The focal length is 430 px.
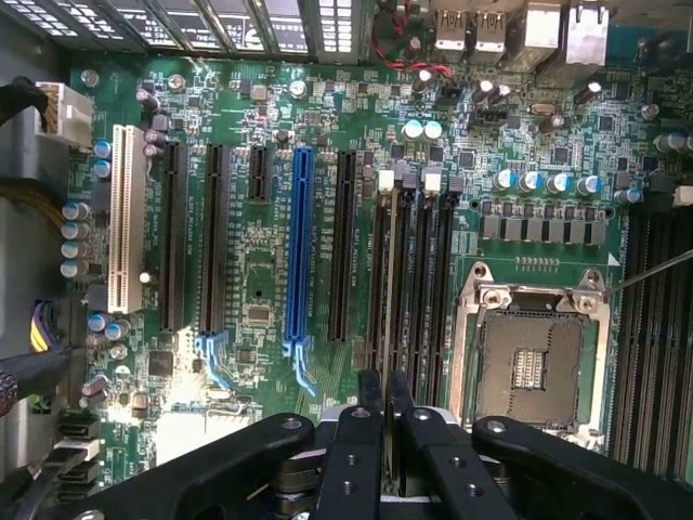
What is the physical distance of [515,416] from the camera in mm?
209

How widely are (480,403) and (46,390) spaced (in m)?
0.185

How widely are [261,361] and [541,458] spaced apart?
14.5 centimetres

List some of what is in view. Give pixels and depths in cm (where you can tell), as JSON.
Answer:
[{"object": "thin ram", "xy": [390, 281]}, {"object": "square socket", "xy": [532, 358], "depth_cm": 20.8}]

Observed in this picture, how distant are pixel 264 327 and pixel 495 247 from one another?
0.389ft

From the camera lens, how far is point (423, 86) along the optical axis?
7.71 inches

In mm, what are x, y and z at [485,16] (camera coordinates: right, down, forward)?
(61, -108, 184)

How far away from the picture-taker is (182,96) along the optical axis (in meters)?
0.201

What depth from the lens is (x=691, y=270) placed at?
0.675ft

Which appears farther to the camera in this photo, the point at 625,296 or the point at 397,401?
the point at 625,296

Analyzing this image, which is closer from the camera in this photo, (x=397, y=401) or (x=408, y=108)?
(x=397, y=401)

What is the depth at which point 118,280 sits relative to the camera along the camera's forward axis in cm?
19.2

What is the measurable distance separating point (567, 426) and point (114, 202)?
239mm

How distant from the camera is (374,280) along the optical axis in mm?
205

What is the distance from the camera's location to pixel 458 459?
0.289 ft

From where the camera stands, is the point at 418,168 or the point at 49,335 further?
the point at 418,168

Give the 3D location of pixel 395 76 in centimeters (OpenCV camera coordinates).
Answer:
(2.4, -9.0, 20.2)

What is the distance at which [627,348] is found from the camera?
0.667 feet
